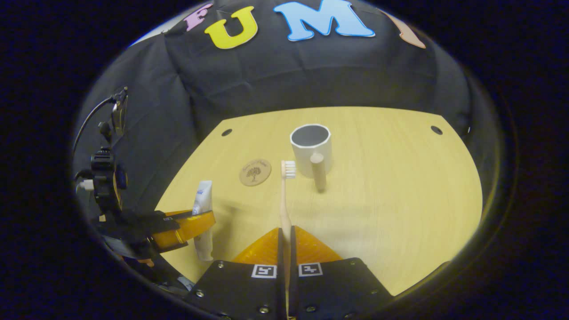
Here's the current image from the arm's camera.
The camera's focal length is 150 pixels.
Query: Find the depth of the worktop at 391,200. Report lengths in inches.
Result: approx. 8.3 inches
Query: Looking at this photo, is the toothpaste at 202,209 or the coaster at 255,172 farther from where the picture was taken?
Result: the coaster
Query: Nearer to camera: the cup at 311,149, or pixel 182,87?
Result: the cup at 311,149
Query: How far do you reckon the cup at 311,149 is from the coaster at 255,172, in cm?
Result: approx. 17.2 centimetres
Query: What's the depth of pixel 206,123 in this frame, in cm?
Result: approx. 77.2 centimetres
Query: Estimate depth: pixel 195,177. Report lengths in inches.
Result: approx. 15.9 inches
